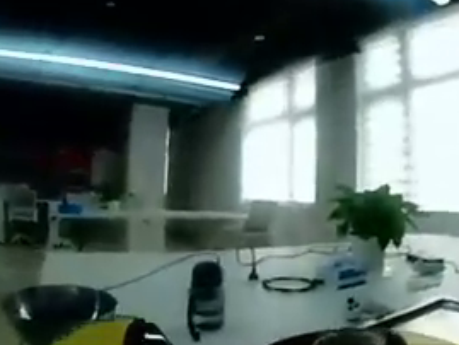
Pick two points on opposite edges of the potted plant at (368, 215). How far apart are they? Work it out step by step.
Real span ≈ 26.4 cm
Opposite edges: (350, 241), (390, 187)
Span in the image = √((390 - 350)² + (241 - 187)²) = 67 px
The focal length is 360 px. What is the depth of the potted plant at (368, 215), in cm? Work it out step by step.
Depth = focal length · real span / span in the image = 360 · 26.4 / 67 = 141.9 cm
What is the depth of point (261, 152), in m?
5.112
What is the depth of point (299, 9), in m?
3.415
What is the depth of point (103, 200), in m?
4.046
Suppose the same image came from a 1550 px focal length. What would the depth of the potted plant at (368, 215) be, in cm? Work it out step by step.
Depth = focal length · real span / span in the image = 1550 · 26.4 / 67 = 610.7 cm
